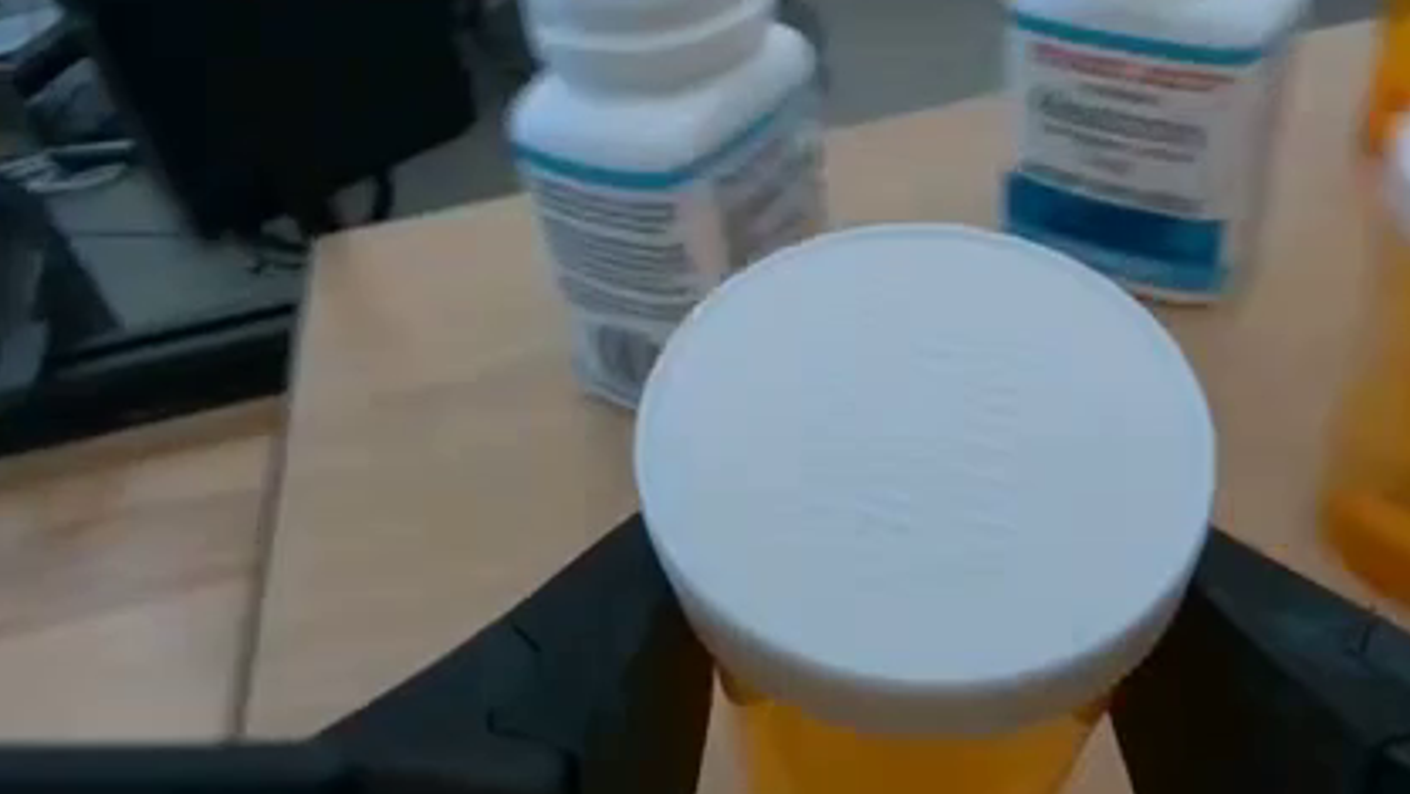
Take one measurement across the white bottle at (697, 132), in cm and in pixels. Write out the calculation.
Physical span ≈ 5.3 cm
Edges: (521, 184), (816, 98)
Span in pixels = √((816 - 521)² + (184 - 98)²) = 307 px
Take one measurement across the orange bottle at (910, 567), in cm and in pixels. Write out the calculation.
Physical span ≈ 4.0 cm
Edges: (708, 646), (1212, 450)
Span in pixels = √((1212 - 708)² + (646 - 450)²) = 541 px
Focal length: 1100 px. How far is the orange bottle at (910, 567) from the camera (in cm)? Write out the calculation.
Depth = focal length · physical span / span in pixels = 1100 · 4.0 / 541 = 8.1 cm
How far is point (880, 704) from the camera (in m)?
0.07
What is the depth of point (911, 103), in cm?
222.5
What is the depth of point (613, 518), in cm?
19.2
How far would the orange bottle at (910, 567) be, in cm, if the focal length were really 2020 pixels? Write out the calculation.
Depth = focal length · physical span / span in pixels = 2020 · 4.0 / 541 = 14.9 cm
